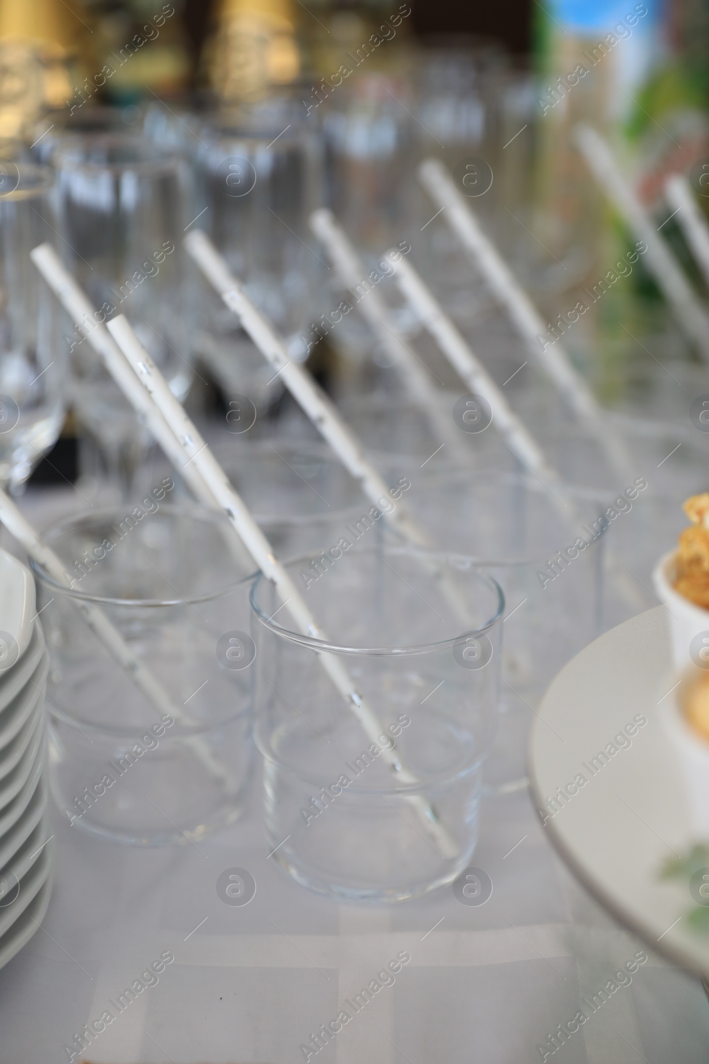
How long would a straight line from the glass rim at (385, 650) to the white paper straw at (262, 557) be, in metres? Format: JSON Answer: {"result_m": 0.058}
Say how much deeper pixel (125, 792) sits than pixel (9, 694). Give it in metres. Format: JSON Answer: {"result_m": 0.100}
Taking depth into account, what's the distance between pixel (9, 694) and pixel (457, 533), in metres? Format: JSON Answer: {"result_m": 0.255}
